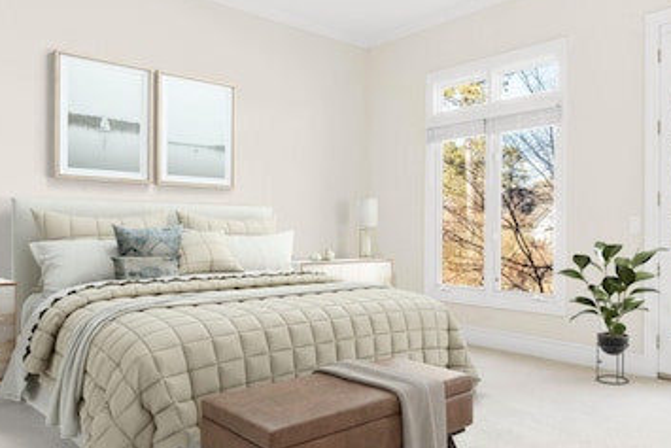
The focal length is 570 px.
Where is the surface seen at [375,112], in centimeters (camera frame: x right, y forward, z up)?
(45, 607, 119)

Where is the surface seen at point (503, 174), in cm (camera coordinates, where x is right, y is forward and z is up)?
(148, 479, 43)

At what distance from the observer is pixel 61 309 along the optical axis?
10.3 feet

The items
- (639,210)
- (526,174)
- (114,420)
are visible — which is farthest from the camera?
(526,174)

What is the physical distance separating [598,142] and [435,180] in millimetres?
1718

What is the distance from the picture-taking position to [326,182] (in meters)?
5.82

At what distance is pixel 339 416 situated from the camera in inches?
76.5

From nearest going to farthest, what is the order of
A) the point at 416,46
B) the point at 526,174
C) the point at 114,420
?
the point at 114,420, the point at 526,174, the point at 416,46

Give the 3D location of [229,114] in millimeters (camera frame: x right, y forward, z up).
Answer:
(-882, 5144, 949)

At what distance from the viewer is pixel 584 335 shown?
4028 millimetres

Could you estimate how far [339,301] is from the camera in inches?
121

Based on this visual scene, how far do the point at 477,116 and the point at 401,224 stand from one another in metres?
1.38

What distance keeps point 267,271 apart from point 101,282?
41.0 inches

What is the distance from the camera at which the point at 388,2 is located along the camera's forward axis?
505 centimetres

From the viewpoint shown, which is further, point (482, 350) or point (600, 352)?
point (482, 350)

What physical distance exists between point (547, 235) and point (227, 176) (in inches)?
109

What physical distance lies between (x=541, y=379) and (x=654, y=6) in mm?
2690

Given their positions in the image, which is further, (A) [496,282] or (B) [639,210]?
(A) [496,282]

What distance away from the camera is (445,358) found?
10.5 feet

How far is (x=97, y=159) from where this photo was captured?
14.9ft

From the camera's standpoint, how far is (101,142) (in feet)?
15.0

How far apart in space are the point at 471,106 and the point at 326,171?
1.63 meters

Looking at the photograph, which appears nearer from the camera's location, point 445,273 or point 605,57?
point 605,57
